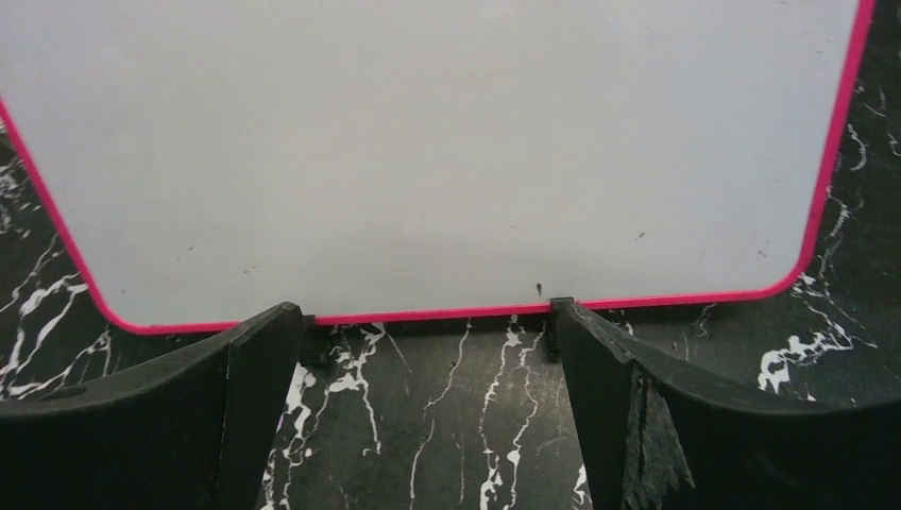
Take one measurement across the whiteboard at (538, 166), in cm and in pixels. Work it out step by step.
True size ≈ 41.6 cm
Endpoints: (28, 166), (831, 166)
Size in the image = 831 − 28 = 803 px
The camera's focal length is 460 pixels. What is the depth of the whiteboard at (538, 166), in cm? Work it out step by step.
Distance from the camera = focal length × true size ÷ size in the image = 460 × 41.6 ÷ 803 = 23.8 cm
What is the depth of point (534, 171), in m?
0.232
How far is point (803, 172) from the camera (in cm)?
22.3
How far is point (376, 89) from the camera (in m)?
0.219
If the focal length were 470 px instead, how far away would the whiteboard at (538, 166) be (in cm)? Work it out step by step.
Distance from the camera = focal length × true size ÷ size in the image = 470 × 41.6 ÷ 803 = 24.3 cm
